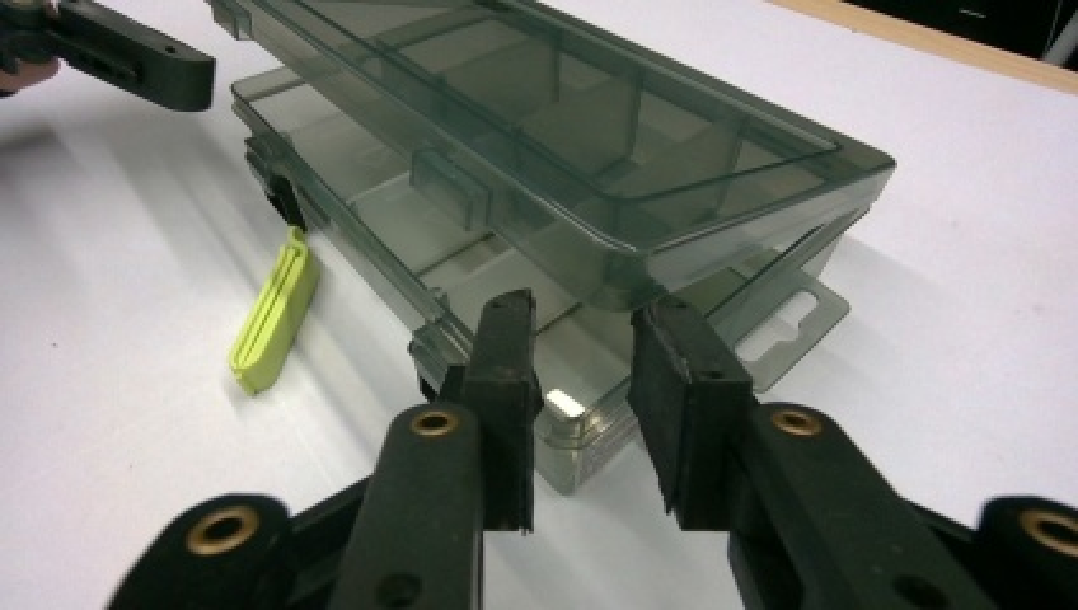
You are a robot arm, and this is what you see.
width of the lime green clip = 1.3 centimeters
